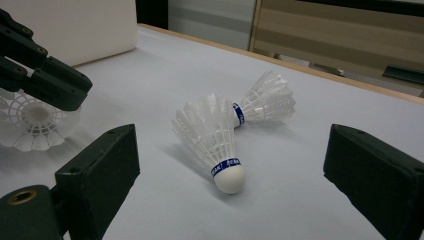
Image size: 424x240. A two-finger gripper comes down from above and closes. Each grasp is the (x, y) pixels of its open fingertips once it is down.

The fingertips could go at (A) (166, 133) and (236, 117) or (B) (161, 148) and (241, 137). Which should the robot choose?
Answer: A

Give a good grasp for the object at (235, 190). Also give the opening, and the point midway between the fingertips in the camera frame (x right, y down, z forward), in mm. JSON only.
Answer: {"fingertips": [[165, 129], [239, 122]], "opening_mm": 72, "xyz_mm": [-7, 6, 207]}

